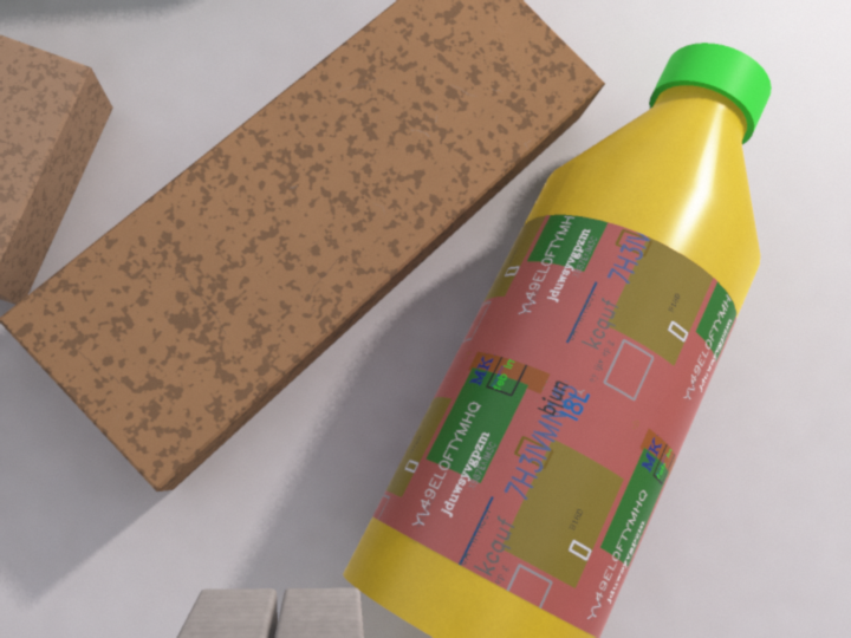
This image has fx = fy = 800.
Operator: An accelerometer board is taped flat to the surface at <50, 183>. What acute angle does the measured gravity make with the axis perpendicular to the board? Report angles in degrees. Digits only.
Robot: 90
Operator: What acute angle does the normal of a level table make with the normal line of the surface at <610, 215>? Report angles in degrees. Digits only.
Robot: 29
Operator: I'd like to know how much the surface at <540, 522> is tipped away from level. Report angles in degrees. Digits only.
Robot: 0
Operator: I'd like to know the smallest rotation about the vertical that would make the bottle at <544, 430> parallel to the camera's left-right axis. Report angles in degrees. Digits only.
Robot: 62
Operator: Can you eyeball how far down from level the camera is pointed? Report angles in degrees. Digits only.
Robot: 76
